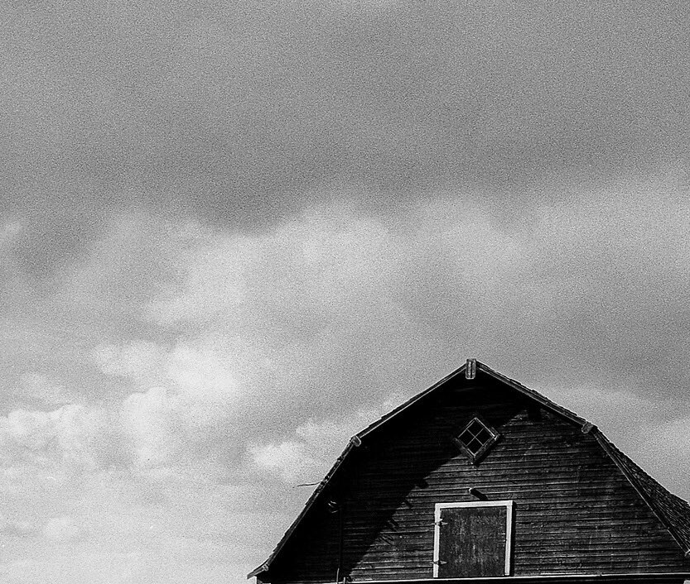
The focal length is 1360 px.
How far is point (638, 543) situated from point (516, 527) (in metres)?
2.41

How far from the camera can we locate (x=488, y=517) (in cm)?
2832

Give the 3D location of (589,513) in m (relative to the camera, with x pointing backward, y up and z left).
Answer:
(-27.78, -4.47, -4.89)

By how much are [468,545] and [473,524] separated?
1.49 ft

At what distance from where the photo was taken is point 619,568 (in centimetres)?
2734

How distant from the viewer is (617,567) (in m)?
27.4

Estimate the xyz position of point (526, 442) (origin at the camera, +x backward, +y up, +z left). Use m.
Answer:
(-28.29, -3.12, -3.70)

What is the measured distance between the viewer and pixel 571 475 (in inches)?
1103

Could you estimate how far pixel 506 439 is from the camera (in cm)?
2837

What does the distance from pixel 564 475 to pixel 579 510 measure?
765 mm

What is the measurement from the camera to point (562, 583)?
27.7 m

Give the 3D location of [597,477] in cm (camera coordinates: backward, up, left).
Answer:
(-2790, -377, -507)

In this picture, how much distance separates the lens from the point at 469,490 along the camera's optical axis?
93.6ft

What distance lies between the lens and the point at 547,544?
27.9 m

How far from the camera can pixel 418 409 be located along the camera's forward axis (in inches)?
1143
